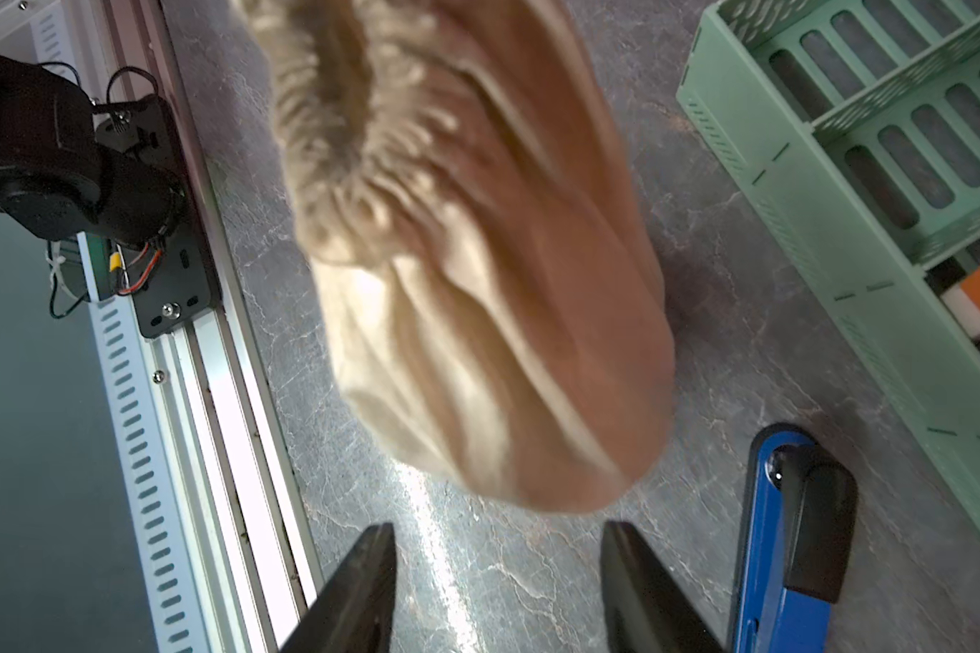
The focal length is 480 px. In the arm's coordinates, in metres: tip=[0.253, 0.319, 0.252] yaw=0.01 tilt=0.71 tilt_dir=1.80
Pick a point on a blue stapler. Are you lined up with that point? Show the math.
Blue stapler: at (802, 488)
Going straight down, the gripper lands at: (559, 442)
Error right in the image ~ 0.126 m
Error up in the image ~ -0.014 m
Image right, in the arm's axes = (cos(yaw), sin(yaw)) = (cos(0.01), sin(0.01)) = (1.000, 0.010)
Image up, in the arm's axes = (-sin(yaw), cos(yaw)) = (-0.010, 1.000)
Move = error right * image right + error up * image up = 0.126 * (1.000, 0.010) + (-0.014) * (-0.010, 1.000) = (0.126, -0.013) m
Target = tip + move = (0.253, 0.319) + (0.126, -0.013) = (0.379, 0.306) m
Distance to move = sqrt(0.126**2 + (-0.013)**2) = 0.127 m
Lined up (within 0.02 m)? 0.127 >= 0.02, so no
